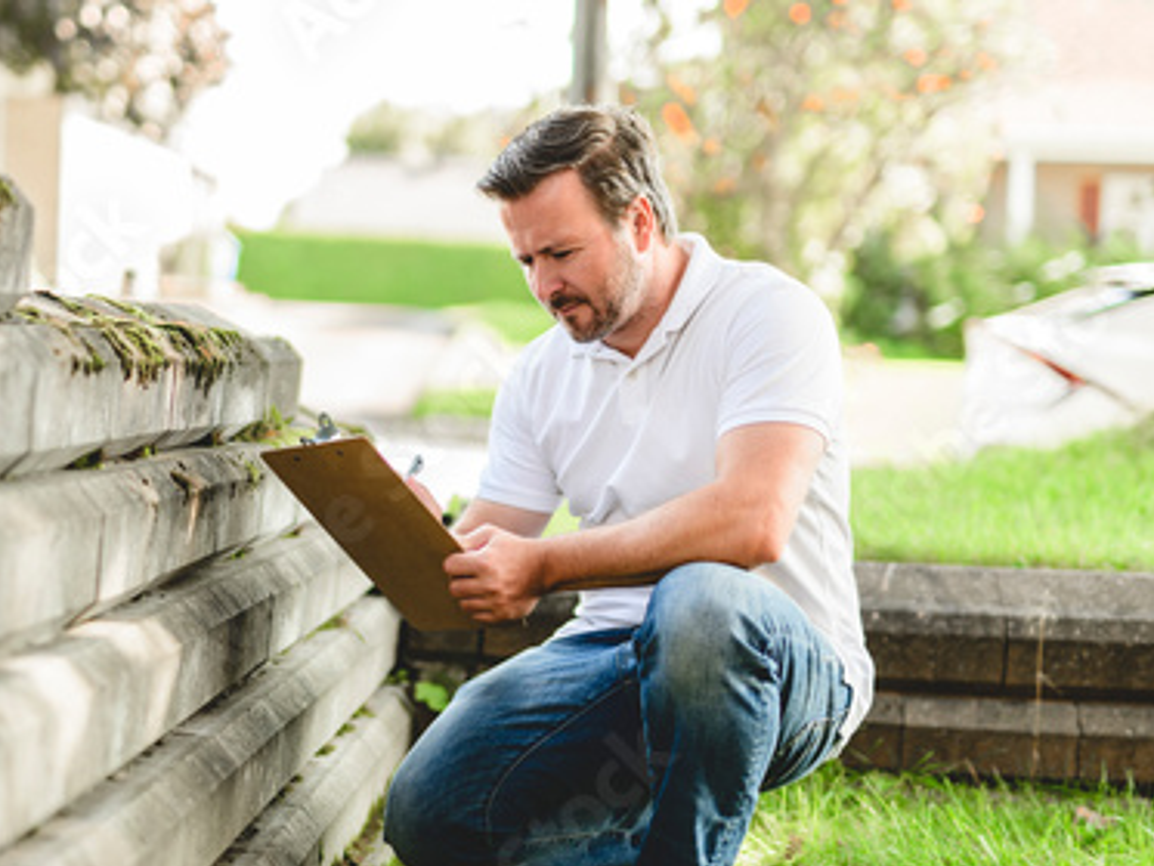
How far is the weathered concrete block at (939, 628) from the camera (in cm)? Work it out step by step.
Edges: (864, 625), (1005, 625)
Real span ≈ 31.9 cm
Apparent span = 1005 - 864 = 141 px
Focal length ≈ 1660 px
Distance = focal length * real span / apparent span = 1660 * 31.9 / 141 = 375.6 cm
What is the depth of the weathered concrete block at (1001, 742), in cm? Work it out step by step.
Edges: (904, 731), (1078, 742)
Real span ≈ 39.3 cm
Apparent span = sqrt((1078 - 904)^2 + (742 - 731)^2) = 174 px
Distance = focal length * real span / apparent span = 1660 * 39.3 / 174 = 374.9 cm
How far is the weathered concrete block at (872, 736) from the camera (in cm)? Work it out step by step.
Edges: (879, 692), (879, 769)
Real span ≈ 17.3 cm
Apparent span = 769 - 692 = 77 px
Distance = focal length * real span / apparent span = 1660 * 17.3 / 77 = 373.0 cm
